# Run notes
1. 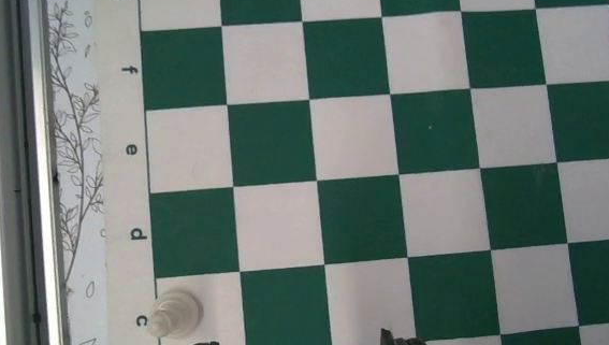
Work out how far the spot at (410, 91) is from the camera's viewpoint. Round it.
roughly 0.22 m
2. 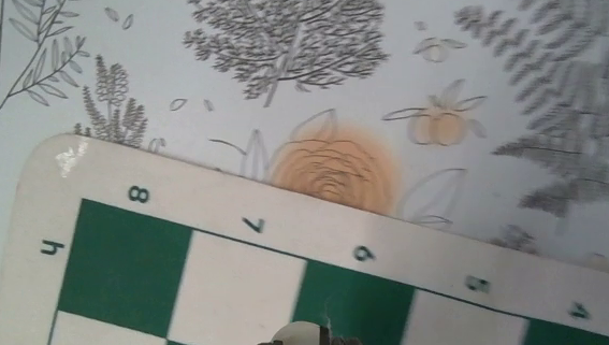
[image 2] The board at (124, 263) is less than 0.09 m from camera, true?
no
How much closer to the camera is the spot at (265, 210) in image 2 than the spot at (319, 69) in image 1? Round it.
0.07 m
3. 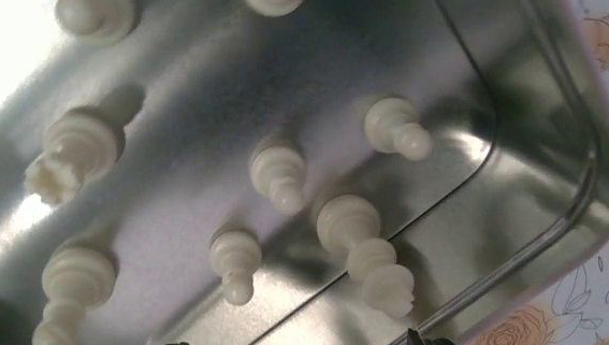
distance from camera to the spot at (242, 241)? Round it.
roughly 0.14 m
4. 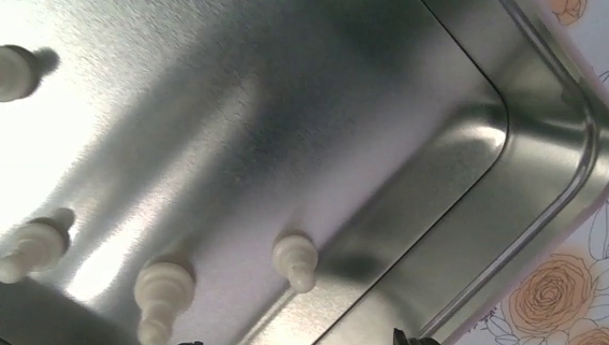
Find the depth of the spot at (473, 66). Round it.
roughly 0.16 m
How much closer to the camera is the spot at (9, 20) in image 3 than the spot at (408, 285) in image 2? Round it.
0.04 m
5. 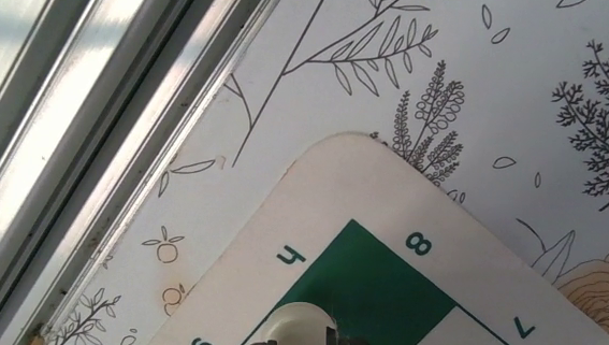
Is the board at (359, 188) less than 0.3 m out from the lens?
yes
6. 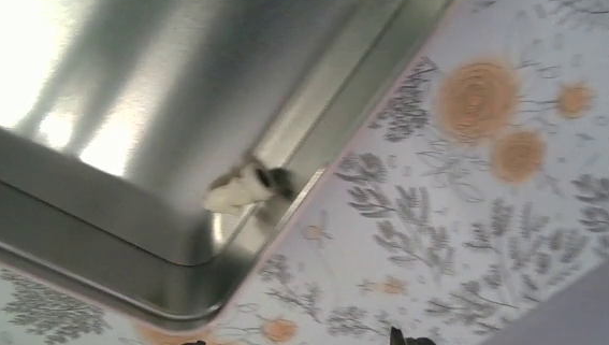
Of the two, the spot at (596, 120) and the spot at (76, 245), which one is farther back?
the spot at (596, 120)
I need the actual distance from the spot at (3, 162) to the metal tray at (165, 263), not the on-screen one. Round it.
roughly 0.08 m
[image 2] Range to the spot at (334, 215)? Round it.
roughly 0.15 m
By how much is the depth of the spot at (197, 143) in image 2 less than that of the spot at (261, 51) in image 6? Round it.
0.05 m
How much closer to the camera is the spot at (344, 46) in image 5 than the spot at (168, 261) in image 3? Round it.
0.03 m
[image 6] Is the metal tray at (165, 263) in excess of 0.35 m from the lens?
no
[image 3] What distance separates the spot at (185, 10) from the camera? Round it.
roughly 0.12 m
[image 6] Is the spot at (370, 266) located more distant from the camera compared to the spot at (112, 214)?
yes
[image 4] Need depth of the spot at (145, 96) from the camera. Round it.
roughly 0.15 m
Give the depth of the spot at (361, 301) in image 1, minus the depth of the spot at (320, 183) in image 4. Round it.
0.04 m
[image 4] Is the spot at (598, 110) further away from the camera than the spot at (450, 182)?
no
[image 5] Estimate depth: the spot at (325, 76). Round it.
roughly 0.11 m
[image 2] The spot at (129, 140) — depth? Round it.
roughly 0.15 m
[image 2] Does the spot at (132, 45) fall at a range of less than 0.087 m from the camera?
no
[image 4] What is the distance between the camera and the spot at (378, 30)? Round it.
roughly 0.15 m
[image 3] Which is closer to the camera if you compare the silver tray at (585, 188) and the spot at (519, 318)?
the silver tray at (585, 188)
